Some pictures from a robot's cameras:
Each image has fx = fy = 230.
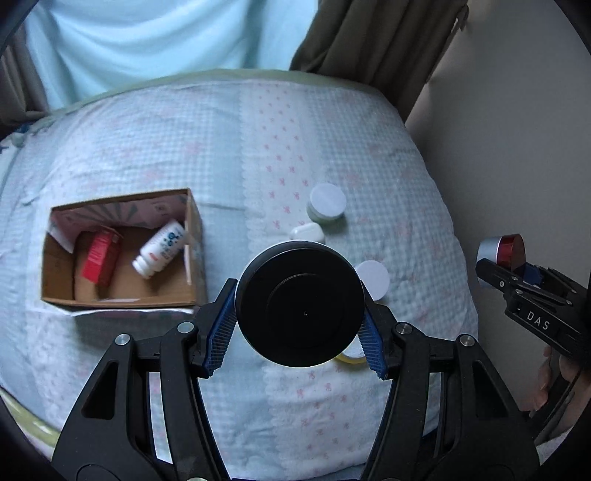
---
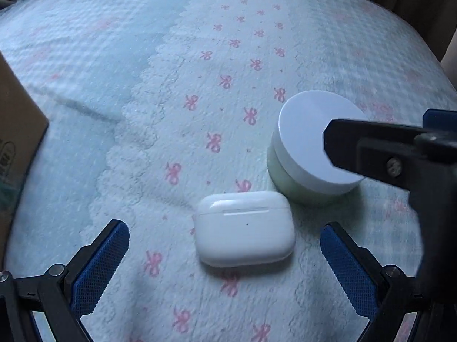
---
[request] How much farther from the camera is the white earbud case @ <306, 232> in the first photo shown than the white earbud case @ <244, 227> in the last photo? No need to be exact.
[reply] 29 centimeters.
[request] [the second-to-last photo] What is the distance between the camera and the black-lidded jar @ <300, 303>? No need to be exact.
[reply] 8 centimeters.
